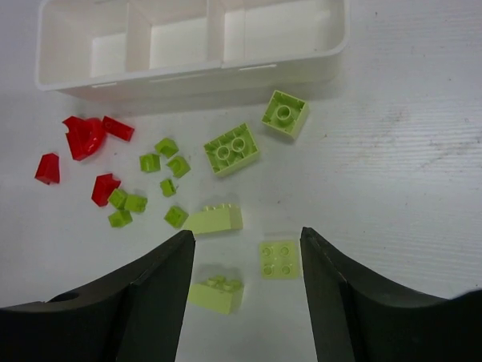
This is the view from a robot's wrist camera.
For alignment with the red lego located at (x=46, y=174), the direction of travel is left.
In this image, the depth of the red lego located at (x=46, y=174) is roughly 35.6 cm.
